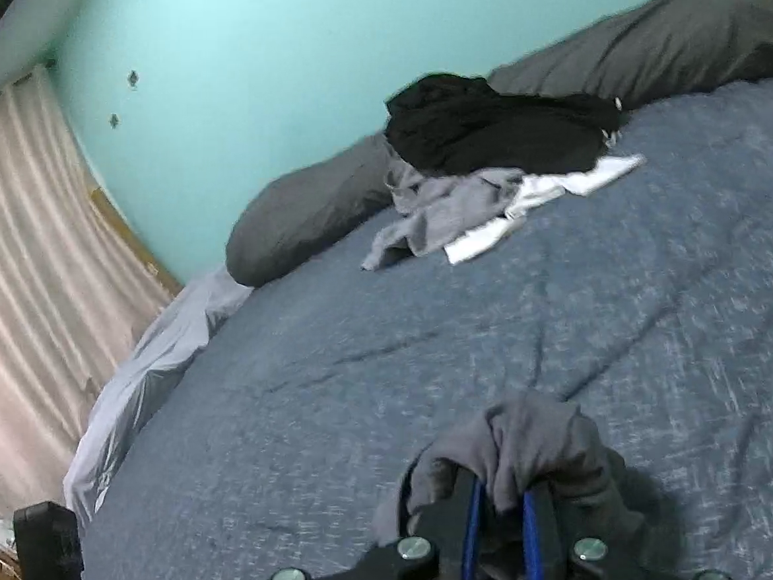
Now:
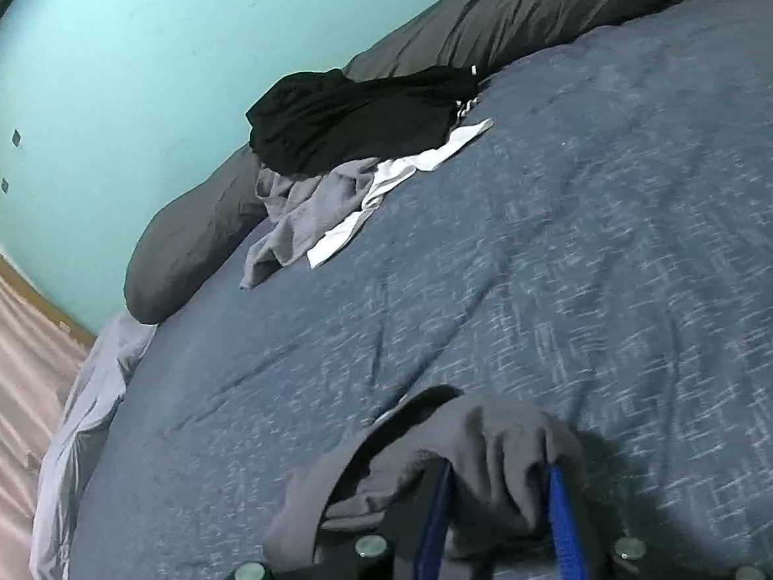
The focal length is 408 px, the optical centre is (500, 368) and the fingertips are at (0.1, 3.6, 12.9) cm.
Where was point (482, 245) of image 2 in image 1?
[651, 275]
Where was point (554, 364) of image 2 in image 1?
[726, 396]
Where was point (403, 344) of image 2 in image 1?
[568, 353]
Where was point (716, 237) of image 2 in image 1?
out of view
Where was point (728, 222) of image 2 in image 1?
out of view
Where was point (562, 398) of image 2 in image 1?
[733, 426]
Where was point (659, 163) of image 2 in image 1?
out of view
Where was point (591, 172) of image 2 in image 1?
[751, 227]
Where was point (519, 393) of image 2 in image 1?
[696, 415]
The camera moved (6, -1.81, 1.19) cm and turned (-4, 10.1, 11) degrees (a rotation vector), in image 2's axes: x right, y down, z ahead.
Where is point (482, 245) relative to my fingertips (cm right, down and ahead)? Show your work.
Same point in image 1: (651, 275)
Lens distortion: too large to triangulate
Depth ~ 29.8 cm
Right of the camera ~ -1.3 cm
Down from the camera ~ -9.3 cm
Offset = (right, down, depth) - fingertips = (-1.3, -9.3, 29.8) - (0.1, 3.6, 12.9) = (-1.4, -12.9, 16.9) cm
Would closing now pinch that exact spot? no
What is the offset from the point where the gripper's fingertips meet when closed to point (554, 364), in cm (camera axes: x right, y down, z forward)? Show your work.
Same point in image 1: (726, 396)
Lens distortion: too large to triangulate
Depth ~ 20.7 cm
Right of the camera = (x - centre x) * depth / focal length = (554 - 500) * 20.7 / 408 = 2.7 cm
Down from the camera = (y - centre y) * depth / focal length = (364 - 368) * 20.7 / 408 = -0.2 cm
Offset = (right, down, depth) - fingertips = (2.7, -0.2, 20.7) - (0.1, 3.6, 12.9) = (2.6, -3.8, 7.8) cm
Would closing now pinch that exact spot? no
